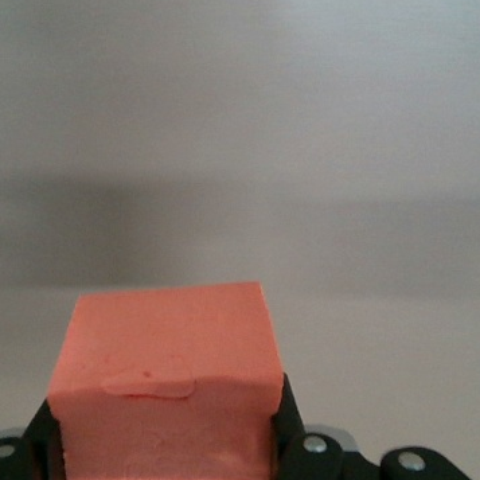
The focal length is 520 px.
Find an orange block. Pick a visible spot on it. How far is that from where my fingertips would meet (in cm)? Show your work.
Where the fingertips would meet: pixel (173, 394), depth ~ 16.4 cm
Orange block: pixel (164, 397), depth ~ 13.0 cm
Forward = object depth - fingertip depth = 13.0 - 16.4 = -3.4 cm
Right of the fingertips ~ 0.0 cm
Down from the fingertips ~ -1.1 cm
Straight-line distance = sqrt(forward**2 + right**2 + down**2) = sqrt((-3.4)**2 + 0.0**2 + (-1.1)**2) = 3.6 cm
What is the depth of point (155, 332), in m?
0.150
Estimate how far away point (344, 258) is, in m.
0.302
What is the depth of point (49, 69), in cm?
26.9
